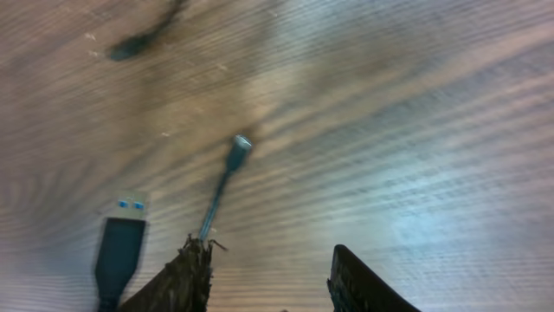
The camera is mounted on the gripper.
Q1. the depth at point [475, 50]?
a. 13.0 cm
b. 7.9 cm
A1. a. 13.0 cm

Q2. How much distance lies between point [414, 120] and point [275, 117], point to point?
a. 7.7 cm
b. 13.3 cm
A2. a. 7.7 cm

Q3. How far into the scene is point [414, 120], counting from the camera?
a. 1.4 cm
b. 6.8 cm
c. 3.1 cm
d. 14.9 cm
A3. d. 14.9 cm

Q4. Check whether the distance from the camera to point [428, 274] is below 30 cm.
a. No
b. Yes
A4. b. Yes

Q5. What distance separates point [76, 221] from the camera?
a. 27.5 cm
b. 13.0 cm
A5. a. 27.5 cm

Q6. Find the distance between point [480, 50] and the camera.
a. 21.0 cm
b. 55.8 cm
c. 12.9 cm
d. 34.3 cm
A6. c. 12.9 cm

